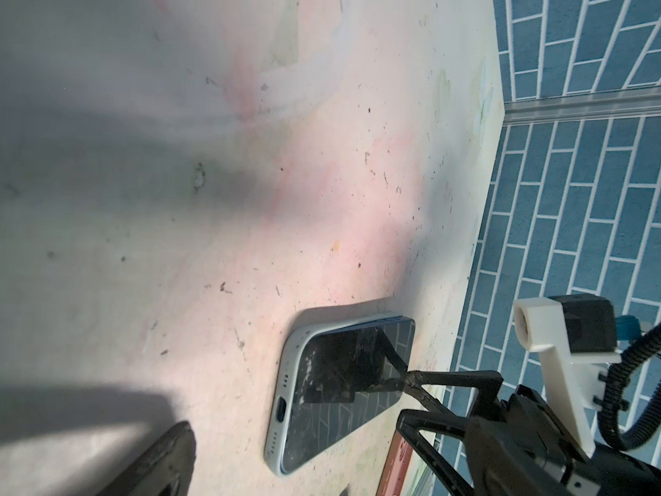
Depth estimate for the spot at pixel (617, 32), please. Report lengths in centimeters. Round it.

approximately 41 centimeters

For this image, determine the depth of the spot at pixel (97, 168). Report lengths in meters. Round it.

approximately 0.07 meters

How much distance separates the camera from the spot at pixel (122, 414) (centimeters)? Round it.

approximately 8 centimeters

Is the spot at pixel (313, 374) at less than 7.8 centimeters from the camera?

no

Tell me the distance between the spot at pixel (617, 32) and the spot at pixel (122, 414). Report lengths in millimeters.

approximately 651 millimeters

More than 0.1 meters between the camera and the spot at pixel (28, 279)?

no

